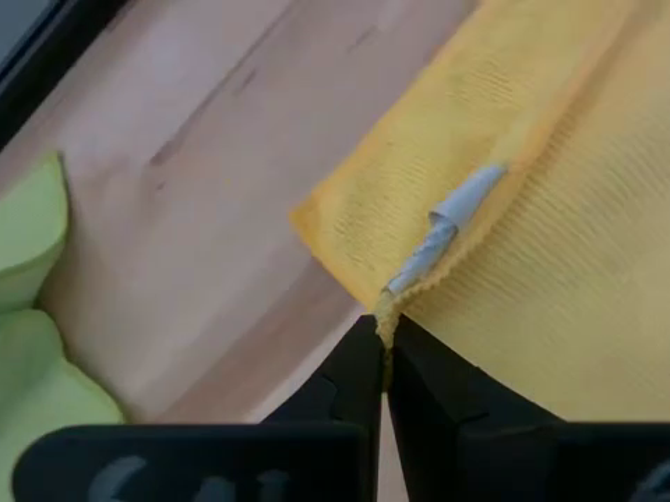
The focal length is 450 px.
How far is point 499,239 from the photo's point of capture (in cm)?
14.9

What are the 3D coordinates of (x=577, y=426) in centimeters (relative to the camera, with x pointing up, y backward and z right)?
(-1.4, -3.5, 1.9)

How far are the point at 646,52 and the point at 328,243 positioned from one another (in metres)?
0.129

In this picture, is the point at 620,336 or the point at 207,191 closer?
the point at 620,336

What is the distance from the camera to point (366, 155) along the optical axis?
18.2cm

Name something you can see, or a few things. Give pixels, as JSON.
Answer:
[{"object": "small grey tag", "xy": [454, 222]}, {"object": "yellow towel", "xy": [374, 301]}]

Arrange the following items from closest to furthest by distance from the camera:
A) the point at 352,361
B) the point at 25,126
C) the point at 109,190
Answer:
1. the point at 352,361
2. the point at 109,190
3. the point at 25,126

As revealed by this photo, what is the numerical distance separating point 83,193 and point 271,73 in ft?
0.398

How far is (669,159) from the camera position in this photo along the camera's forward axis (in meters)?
0.143

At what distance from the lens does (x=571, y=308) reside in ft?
0.479

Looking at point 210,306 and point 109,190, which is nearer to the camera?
point 210,306

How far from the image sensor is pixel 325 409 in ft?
0.202

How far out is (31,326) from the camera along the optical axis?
22.2cm

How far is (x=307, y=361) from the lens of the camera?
178 mm

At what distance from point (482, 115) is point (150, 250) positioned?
0.160 metres

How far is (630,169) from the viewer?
0.144 m

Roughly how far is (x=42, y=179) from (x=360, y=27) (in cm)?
19.2

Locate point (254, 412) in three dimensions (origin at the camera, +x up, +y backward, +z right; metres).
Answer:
(-0.065, -0.182, -0.032)
